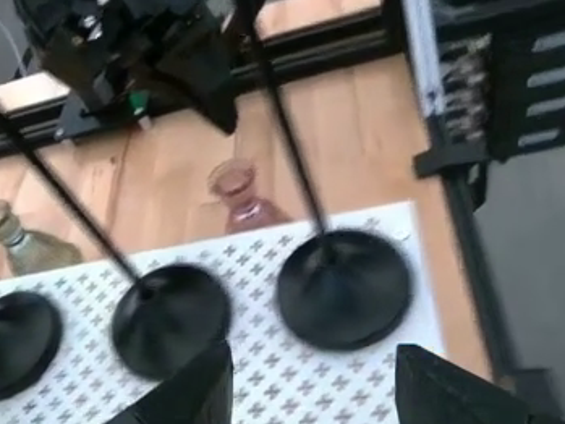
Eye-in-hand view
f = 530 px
<question>Lateral offset direction of the black holders at column 172, row 321 relative to the TCP: left or right?</question>
<answer>left</answer>
<question>How far should the end effector advance along its axis to be level with the black holders at column 172, row 321?</question>
<answer>14.8 cm</answer>
